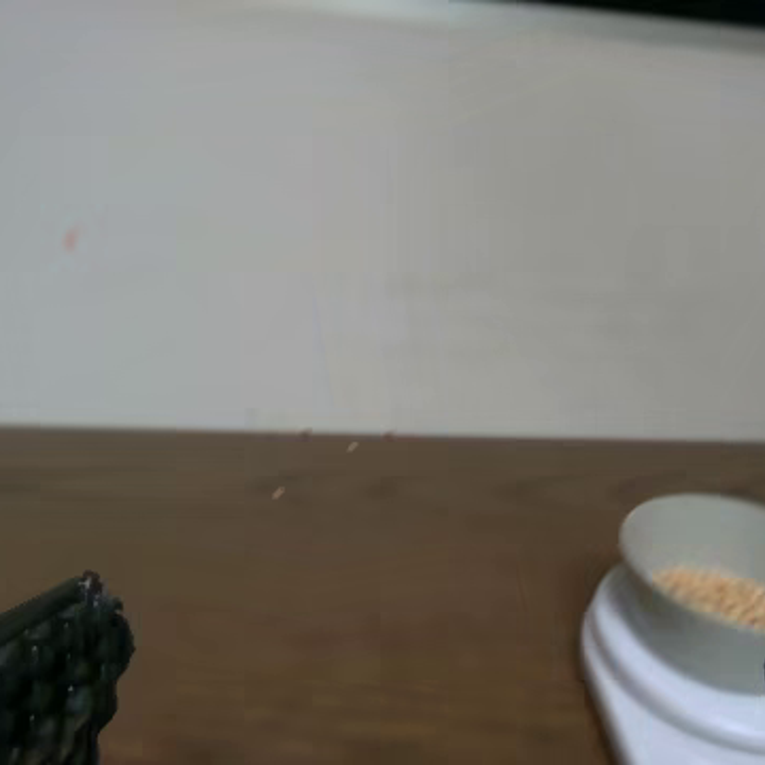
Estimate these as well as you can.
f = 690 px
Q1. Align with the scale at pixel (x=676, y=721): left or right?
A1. right

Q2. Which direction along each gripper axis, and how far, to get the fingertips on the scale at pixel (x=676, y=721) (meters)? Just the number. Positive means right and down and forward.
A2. (0.102, 0.206, 0.144)

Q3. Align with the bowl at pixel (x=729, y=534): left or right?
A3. right

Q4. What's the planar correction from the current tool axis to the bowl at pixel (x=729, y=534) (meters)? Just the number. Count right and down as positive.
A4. (0.158, 0.180)

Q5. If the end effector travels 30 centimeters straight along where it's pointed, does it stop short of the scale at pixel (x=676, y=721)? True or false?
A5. False.

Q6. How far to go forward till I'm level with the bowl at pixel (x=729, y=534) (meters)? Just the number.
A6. 0.247

